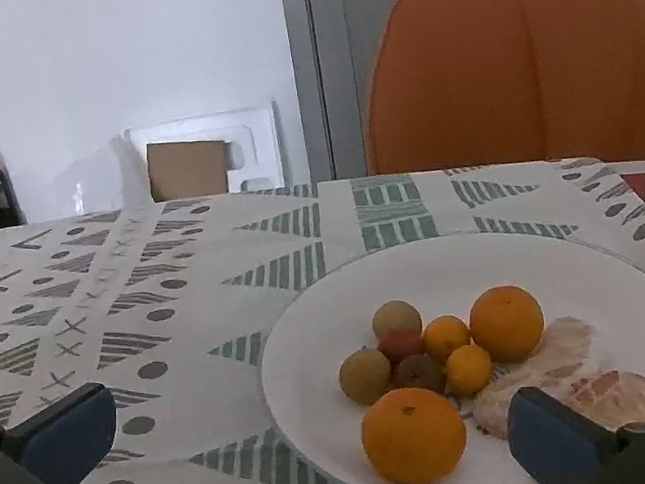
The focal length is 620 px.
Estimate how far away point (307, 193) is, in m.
0.564
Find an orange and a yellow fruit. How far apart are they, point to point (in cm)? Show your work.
Orange: pixel (415, 436), depth ≈ 23.2 cm
Yellow fruit: pixel (470, 365), depth ≈ 27.8 cm
Gap across the image ≈ 3.9 cm
Depth gap = 27.8 - 23.2 = 4.6 cm
Distance = √(gap across the image² + depth gap²) = √(3.9² + 4.6²) = 6.0 cm
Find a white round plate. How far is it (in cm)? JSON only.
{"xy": [644, 328], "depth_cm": 27.0}
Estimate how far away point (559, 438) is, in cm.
10.2
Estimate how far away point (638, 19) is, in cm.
71.6
